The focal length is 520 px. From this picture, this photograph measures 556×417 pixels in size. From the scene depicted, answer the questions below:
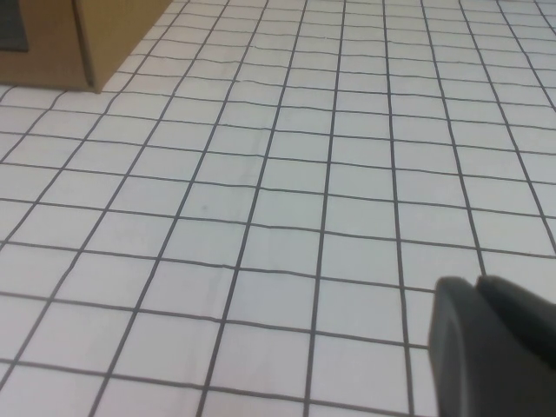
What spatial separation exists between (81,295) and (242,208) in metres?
0.103

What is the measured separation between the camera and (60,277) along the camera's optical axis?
0.911 ft

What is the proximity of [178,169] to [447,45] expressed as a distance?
29.7 cm

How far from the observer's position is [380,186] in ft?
1.089

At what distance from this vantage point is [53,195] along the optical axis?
1.088 ft

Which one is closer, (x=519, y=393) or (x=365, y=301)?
(x=519, y=393)

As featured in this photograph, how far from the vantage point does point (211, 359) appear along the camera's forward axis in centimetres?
23.7

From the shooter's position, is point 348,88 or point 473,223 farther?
point 348,88

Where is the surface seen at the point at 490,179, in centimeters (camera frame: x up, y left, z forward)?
(2.2, -14.0, 33.7)

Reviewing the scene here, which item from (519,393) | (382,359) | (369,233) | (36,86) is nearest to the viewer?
(519,393)

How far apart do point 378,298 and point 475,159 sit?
5.77 inches

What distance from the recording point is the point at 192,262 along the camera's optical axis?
28.4cm

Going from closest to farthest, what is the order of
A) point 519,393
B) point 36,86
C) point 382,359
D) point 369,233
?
1. point 519,393
2. point 382,359
3. point 369,233
4. point 36,86

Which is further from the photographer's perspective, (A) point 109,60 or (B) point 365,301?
(A) point 109,60

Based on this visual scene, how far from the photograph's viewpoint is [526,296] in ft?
0.332

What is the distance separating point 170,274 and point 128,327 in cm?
3.7

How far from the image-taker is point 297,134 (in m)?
0.380

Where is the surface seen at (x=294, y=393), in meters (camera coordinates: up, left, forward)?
(-0.076, -0.010, 0.223)

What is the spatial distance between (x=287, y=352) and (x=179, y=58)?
13.01 inches

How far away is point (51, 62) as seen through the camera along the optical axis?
1.329 ft

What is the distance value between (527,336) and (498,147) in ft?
1.003

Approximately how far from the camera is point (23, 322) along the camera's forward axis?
256mm

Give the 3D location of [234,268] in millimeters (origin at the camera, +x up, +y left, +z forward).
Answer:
(-29, 19, 279)
